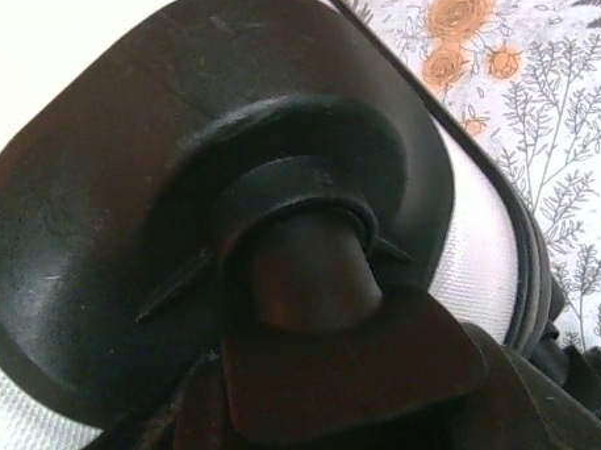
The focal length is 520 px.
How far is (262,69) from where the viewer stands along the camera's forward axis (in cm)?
9.2

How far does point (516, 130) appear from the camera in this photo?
280 mm

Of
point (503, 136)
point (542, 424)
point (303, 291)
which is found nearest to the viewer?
point (542, 424)

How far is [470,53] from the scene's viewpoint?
312 mm

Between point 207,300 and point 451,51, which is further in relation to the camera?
point 451,51

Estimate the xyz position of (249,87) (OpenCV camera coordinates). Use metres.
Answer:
(-0.009, -0.024, 0.091)

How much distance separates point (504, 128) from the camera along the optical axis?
28.5 centimetres

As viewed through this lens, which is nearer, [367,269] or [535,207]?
[367,269]

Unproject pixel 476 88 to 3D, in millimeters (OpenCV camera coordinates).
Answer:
(108, -83, 302)

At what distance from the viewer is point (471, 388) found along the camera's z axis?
71 mm

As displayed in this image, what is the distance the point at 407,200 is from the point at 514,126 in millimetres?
195

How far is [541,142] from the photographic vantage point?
27.1 centimetres

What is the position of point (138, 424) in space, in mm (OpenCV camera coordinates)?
(-20, 25, 68)

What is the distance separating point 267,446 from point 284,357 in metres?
0.01

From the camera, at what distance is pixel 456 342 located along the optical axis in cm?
7.9

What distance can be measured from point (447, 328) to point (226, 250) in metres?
0.04

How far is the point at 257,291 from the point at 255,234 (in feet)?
0.03

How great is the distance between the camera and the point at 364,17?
0.37m

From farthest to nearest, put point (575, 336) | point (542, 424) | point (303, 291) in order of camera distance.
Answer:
point (575, 336), point (303, 291), point (542, 424)

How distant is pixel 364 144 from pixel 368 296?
3.2cm

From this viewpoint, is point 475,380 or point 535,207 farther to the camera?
point 535,207

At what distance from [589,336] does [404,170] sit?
174 millimetres

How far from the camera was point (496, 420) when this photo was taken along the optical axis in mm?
68
